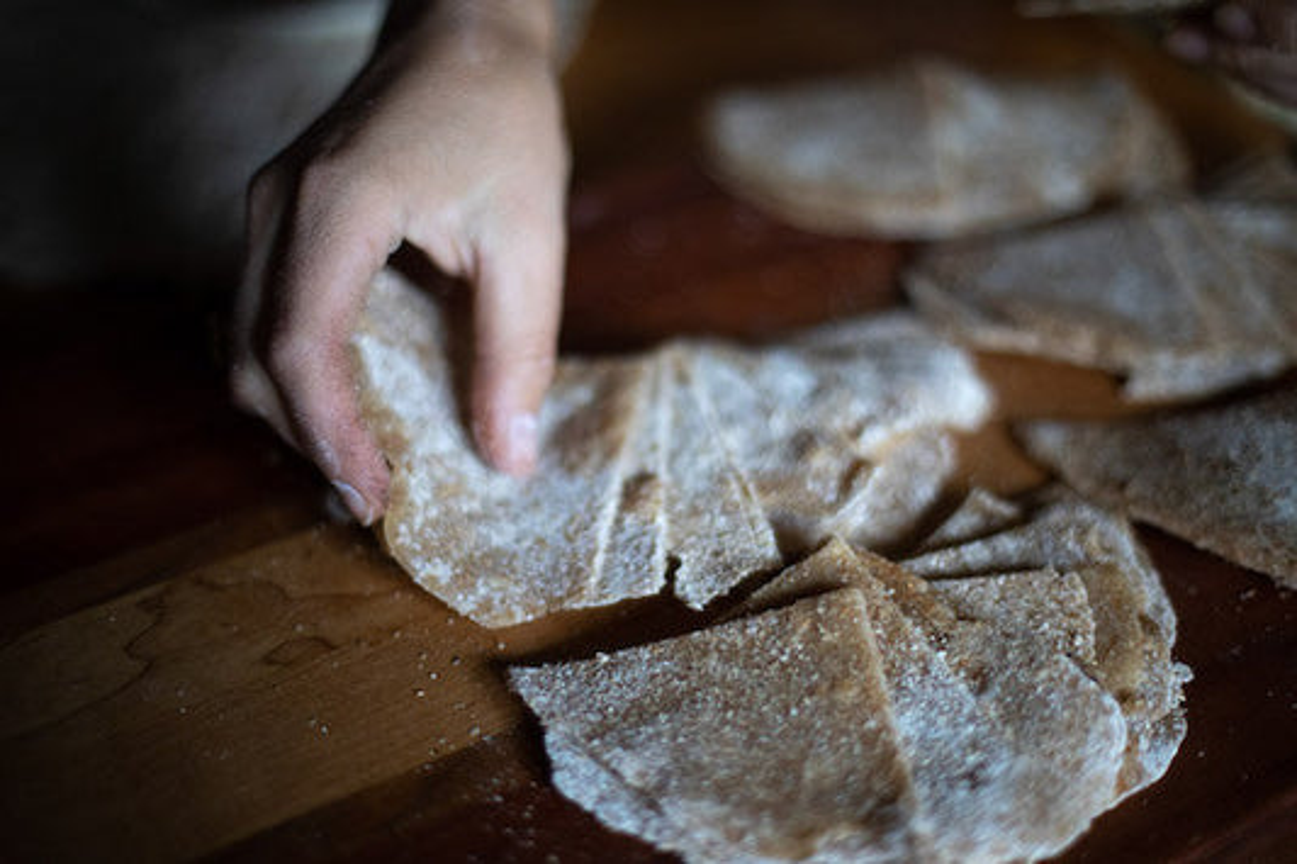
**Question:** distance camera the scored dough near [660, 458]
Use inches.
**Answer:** 16.8 in

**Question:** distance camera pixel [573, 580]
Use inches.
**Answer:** 15.7 in

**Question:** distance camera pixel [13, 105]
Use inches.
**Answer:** 21.1 in

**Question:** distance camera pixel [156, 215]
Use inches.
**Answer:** 20.3 in

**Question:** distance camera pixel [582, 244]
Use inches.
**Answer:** 20.4 in

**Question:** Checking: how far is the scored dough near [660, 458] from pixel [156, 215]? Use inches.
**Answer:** 7.5 in

